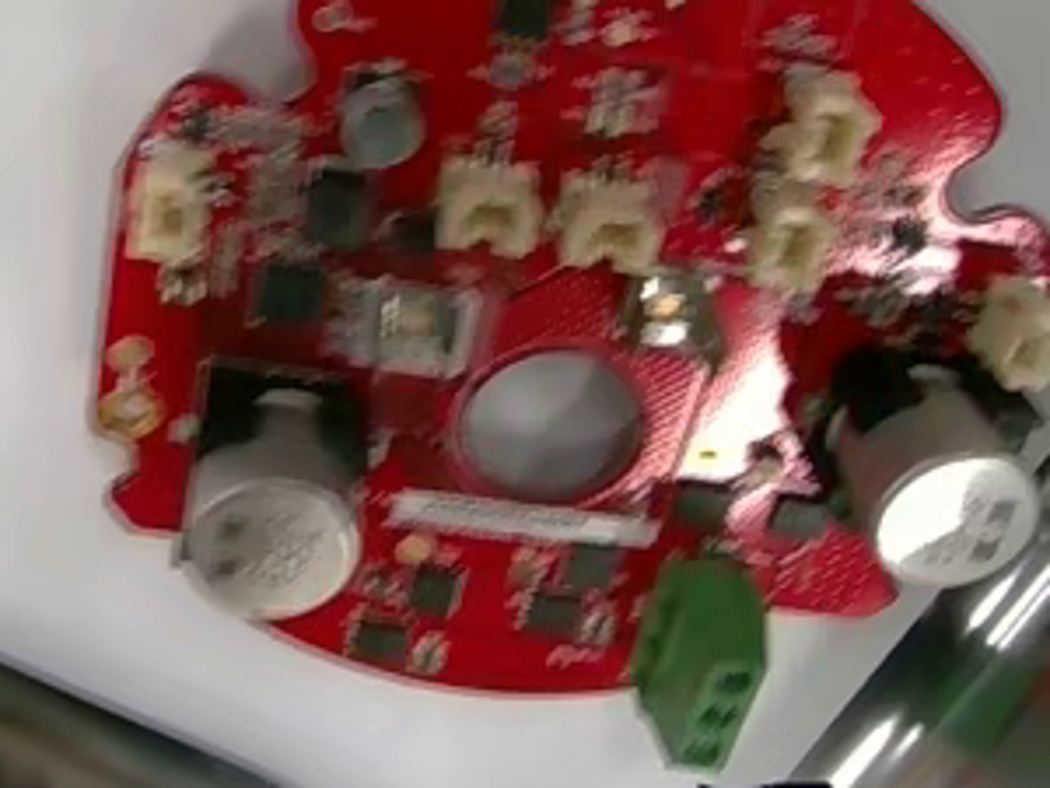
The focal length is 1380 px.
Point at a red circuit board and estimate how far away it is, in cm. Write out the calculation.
Location: (694, 96)
Edges: (114, 248), (964, 333)
Apparent size = sqrt((964 - 114)^2 + (333 - 248)^2) = 854 px
True size: about 8.3 cm
Depth = focal length * true size / apparent size = 1380 * 8.3 / 854 = 13.4 cm
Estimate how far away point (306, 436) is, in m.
0.128
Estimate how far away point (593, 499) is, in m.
0.144
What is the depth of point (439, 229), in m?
0.123
